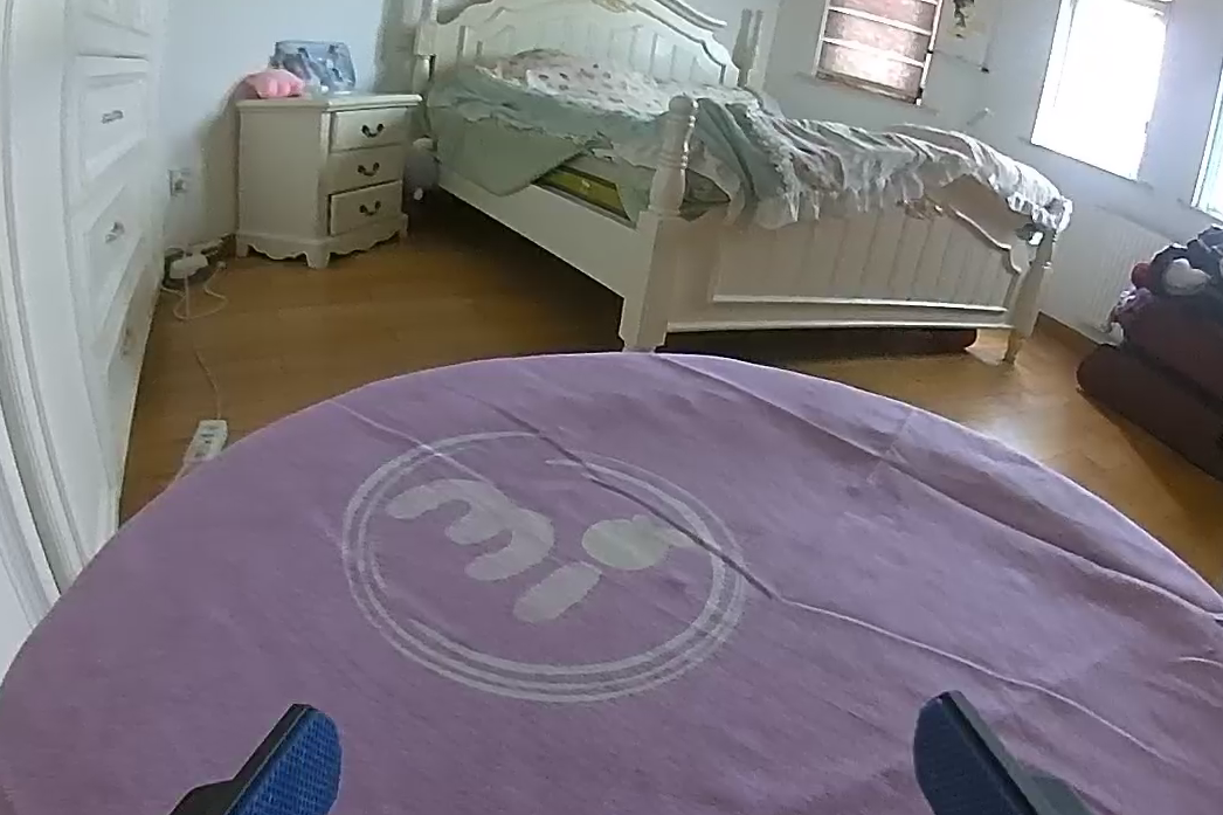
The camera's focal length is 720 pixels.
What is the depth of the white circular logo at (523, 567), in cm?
28.2
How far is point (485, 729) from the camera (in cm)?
20.7
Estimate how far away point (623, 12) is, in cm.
303.8
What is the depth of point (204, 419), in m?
1.370
